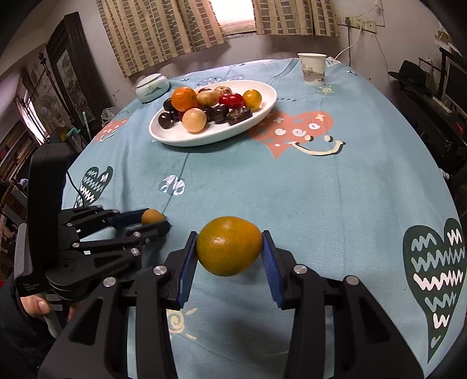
[INFO] grip width for the citrus fruit @ x=229, y=246 (centimetres): 4.0
[INFO] farther item, the plate @ x=181, y=139 vs the citrus fruit @ x=229, y=246: plate
[INFO] camera range to the small fruit @ x=152, y=216 (centimetres): 18.7
